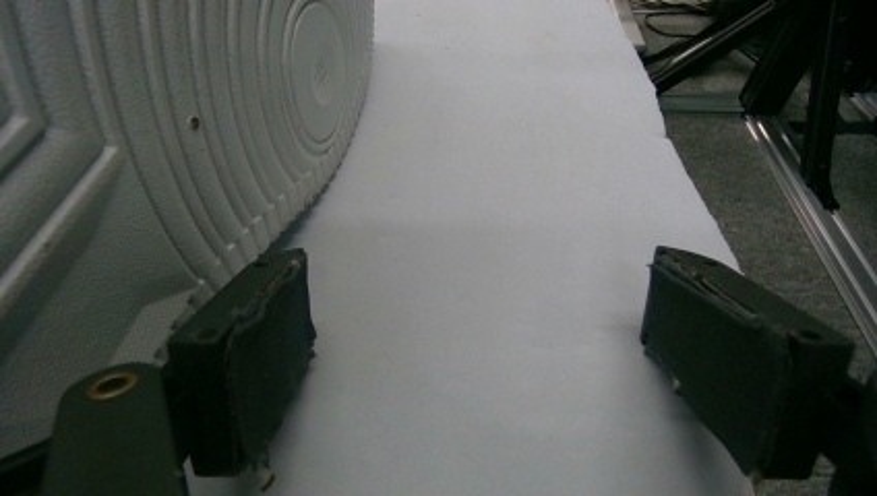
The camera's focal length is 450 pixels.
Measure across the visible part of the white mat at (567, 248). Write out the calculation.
Physical span ~ 10.6 cm
Edge pixels: (307, 248), (729, 248)
Span in pixels = 729 - 307 = 422 px
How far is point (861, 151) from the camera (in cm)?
104.5
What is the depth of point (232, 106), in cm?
9.2
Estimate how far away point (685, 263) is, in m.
0.083
